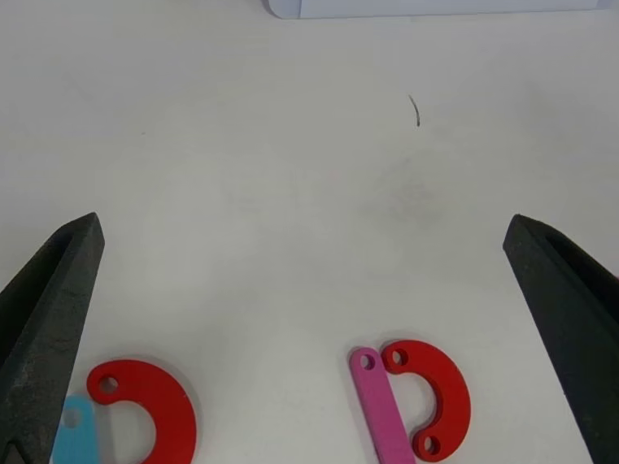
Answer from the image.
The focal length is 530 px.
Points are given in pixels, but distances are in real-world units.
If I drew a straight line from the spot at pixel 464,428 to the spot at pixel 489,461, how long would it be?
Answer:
26 mm
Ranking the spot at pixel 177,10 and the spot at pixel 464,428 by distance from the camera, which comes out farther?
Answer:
the spot at pixel 177,10
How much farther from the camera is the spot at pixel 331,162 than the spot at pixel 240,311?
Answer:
60 mm
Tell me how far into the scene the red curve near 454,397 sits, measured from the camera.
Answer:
306 mm
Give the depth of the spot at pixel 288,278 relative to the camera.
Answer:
310 mm
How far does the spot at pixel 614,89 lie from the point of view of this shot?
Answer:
473 mm
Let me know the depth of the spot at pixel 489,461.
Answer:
304 mm
